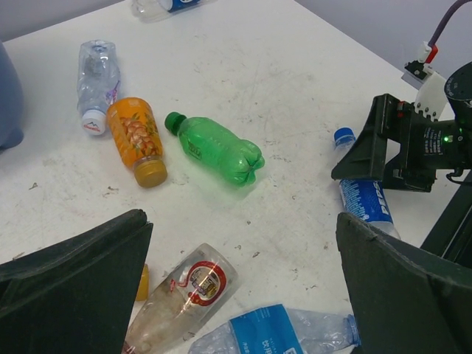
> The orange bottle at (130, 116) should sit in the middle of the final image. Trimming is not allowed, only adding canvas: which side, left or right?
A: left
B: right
A
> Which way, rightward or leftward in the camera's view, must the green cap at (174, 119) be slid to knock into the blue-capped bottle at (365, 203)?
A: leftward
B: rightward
B
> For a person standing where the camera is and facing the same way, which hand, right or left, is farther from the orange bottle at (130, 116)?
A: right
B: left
A
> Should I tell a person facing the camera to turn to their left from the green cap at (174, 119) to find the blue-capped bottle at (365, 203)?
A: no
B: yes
B
